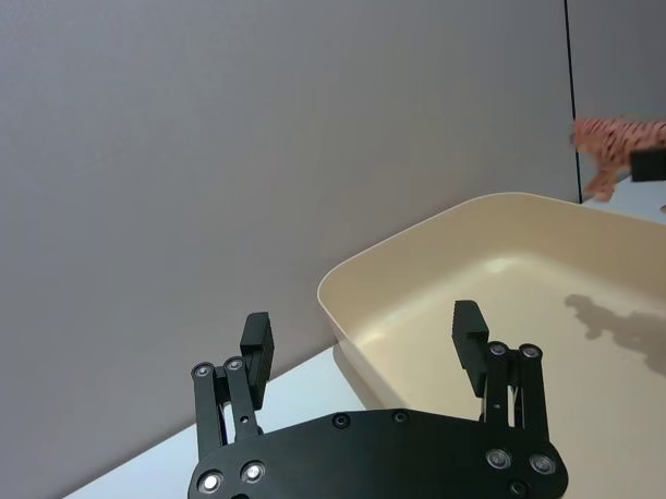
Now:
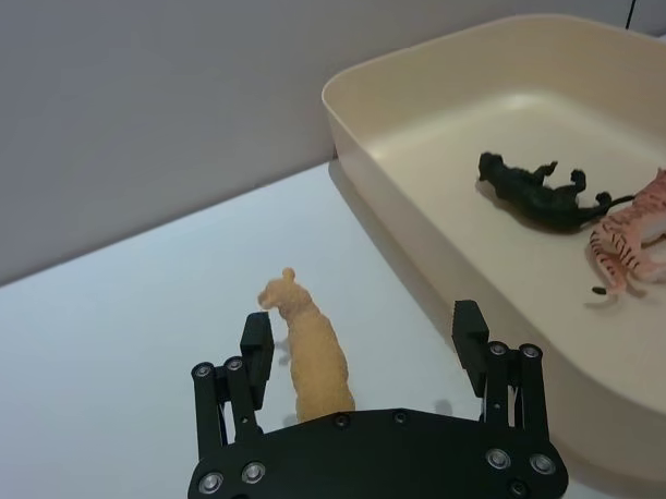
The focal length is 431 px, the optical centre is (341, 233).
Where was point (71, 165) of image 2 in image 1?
[92, 391]
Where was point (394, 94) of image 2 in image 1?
[382, 277]
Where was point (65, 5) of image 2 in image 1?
[96, 261]
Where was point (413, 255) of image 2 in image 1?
hidden
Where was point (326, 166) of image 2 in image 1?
[331, 350]
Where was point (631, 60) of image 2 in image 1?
[583, 224]
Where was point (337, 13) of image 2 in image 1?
[322, 222]
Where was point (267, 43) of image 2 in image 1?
[264, 256]
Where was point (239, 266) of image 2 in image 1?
hidden
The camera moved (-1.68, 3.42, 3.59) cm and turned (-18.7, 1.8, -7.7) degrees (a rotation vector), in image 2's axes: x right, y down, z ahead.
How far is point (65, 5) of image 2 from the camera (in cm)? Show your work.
Match in image 1: (96, 261)
Lens distortion: small
Without the rotation = (96, 261) rotated by (18.7, -1.8, 7.7) degrees = (74, 80)
Parallax in y = 80 - 5 = 75 px
Pixels from centre = 80 - 233 = -153 px
Depth = (focal length · move down - pixels from centre · move ahead) / parallax = (431 · 3.42 - (-153) · 3.59) / 75 = (1474.02 - (-549.27)) / 75 = 2023.29 / 75 = 27.0 cm
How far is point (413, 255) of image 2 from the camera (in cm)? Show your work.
Match in image 1: hidden, so can't triangulate
Depth by eye ≈ 28.0 cm
